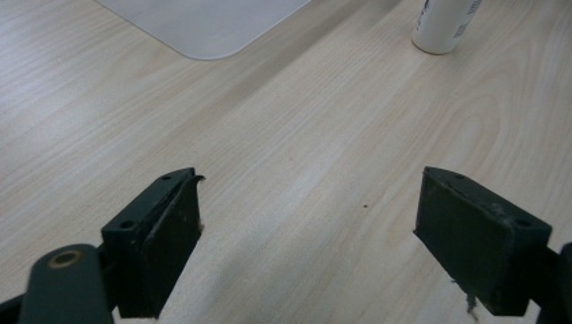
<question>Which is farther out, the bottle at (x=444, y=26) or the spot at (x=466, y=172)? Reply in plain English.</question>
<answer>Of the bottle at (x=444, y=26) and the spot at (x=466, y=172), the camera is farther from the bottle at (x=444, y=26).</answer>
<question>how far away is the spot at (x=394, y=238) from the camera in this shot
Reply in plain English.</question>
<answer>The distance between the lens and the spot at (x=394, y=238) is 13.5 cm.</answer>
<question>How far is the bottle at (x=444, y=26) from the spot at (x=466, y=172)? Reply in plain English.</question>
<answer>From the bottle at (x=444, y=26) to the spot at (x=466, y=172) it is 10.4 cm.</answer>
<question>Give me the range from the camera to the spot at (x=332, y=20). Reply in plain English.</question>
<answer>The spot at (x=332, y=20) has a depth from the camera of 22.8 cm.</answer>
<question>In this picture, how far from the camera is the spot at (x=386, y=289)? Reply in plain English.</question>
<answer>The distance from the camera to the spot at (x=386, y=289) is 12.3 cm.</answer>
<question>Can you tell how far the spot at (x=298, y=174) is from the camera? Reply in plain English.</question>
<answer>The z-distance from the camera to the spot at (x=298, y=174) is 15.3 cm.</answer>
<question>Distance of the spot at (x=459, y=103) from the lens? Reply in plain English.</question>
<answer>Looking through the camera, the spot at (x=459, y=103) is about 18.2 cm away.</answer>
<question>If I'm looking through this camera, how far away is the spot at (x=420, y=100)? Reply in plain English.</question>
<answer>The distance between the lens and the spot at (x=420, y=100) is 18.3 cm.</answer>
